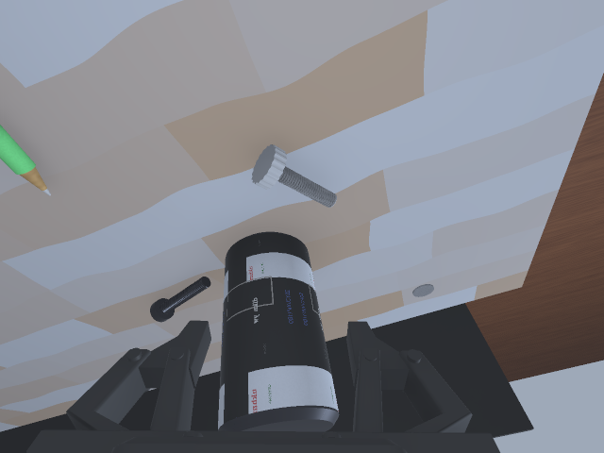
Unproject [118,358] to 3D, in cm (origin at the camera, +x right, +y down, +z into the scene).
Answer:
(-20.6, 14.8, 34.7)

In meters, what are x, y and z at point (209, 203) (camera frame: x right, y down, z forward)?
(-0.060, -0.015, 0.201)

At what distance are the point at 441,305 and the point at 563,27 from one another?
0.284m

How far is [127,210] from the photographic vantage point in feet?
0.645

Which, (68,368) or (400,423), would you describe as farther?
(400,423)

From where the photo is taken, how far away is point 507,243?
284mm

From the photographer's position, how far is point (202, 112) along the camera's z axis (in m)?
0.157

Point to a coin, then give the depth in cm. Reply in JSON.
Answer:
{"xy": [423, 290], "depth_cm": 32.3}

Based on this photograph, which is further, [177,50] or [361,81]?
[361,81]

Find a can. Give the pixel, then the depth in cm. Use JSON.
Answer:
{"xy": [273, 341], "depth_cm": 16.8}

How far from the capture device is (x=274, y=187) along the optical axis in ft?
0.652

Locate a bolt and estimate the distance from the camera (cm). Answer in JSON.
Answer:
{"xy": [274, 168], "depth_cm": 16.1}

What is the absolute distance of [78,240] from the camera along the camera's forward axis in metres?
0.209

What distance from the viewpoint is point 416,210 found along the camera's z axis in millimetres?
234

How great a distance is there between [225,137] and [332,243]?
0.122m

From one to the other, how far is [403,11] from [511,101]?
0.088m

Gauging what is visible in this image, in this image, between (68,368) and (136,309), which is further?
(68,368)

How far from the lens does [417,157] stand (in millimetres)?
197

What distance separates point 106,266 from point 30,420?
427 mm

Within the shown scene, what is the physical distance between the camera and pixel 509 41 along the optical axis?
0.152m
